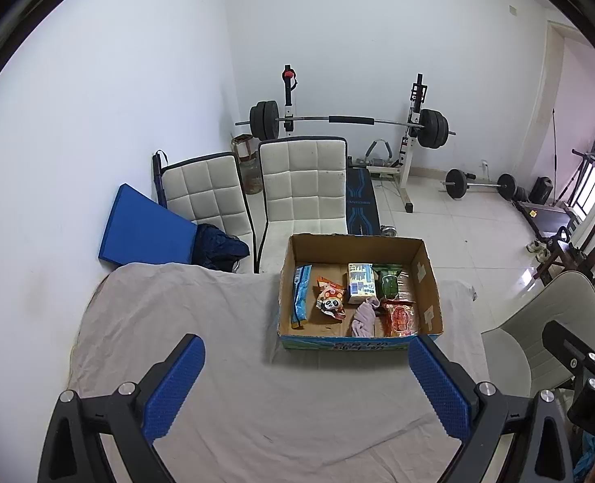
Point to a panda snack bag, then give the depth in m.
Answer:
(329, 301), 0.544 m

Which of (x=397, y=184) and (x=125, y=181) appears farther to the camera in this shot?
(x=397, y=184)

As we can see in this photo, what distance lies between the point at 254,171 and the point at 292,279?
167.9 centimetres

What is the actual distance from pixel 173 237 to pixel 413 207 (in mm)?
1778

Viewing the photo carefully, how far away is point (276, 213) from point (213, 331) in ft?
2.53

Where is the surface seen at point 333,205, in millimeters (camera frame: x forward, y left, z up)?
(1194, -174, 175)

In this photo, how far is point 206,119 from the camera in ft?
4.61

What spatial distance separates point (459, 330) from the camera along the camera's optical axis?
497mm

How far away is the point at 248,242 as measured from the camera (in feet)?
3.86

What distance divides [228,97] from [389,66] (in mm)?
1278

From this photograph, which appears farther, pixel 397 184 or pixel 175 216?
pixel 397 184

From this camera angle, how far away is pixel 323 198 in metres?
1.17

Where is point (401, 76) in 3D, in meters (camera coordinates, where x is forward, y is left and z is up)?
(1.545, -0.806, 1.340)

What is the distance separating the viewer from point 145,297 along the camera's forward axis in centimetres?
60.2

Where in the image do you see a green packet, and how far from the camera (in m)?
[389, 285], 0.546 m

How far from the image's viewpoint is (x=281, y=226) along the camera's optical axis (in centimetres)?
122.8

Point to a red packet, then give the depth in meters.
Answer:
(402,319), 0.502 meters

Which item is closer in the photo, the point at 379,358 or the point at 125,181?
the point at 379,358

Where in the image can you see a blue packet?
(301, 292)

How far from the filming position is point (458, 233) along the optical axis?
1.68 meters

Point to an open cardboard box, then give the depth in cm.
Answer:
[427, 287], 51.1 cm

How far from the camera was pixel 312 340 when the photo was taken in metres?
0.44

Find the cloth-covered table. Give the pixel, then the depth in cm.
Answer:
(221, 352), 50.8 cm
